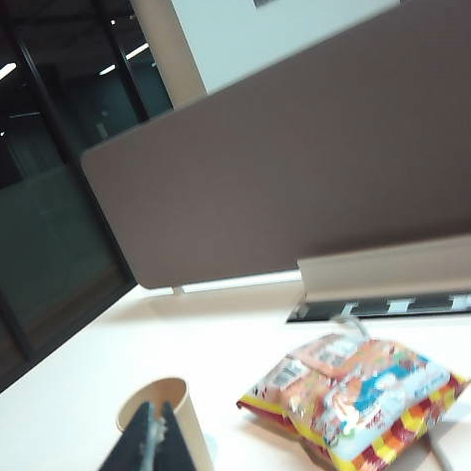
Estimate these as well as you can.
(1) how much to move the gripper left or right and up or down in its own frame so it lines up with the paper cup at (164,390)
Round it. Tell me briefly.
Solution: Go 3 centimetres to the left and 30 centimetres down.
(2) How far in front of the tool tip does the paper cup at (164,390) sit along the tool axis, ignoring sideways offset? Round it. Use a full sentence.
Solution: Depth-wise, along the approach, the paper cup at (164,390) lies in front of the fingers by 25 centimetres.
